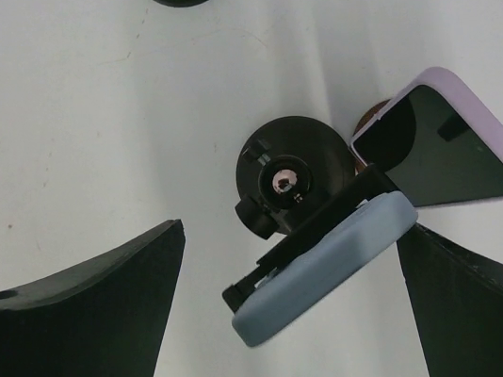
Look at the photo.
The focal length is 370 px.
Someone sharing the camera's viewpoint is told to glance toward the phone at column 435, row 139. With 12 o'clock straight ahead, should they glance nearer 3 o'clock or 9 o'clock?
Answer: 3 o'clock.
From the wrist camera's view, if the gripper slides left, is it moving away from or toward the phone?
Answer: Away from.
